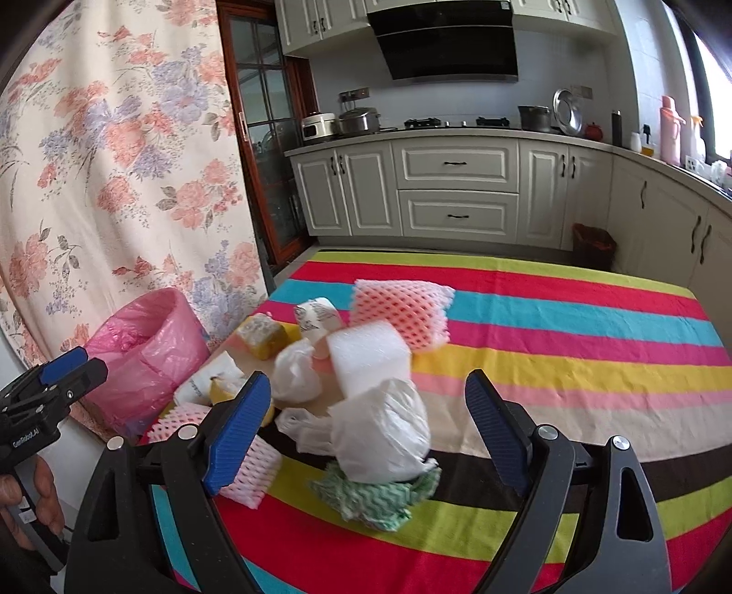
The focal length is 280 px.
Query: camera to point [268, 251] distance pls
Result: 2041mm
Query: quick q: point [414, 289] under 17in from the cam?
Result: Yes
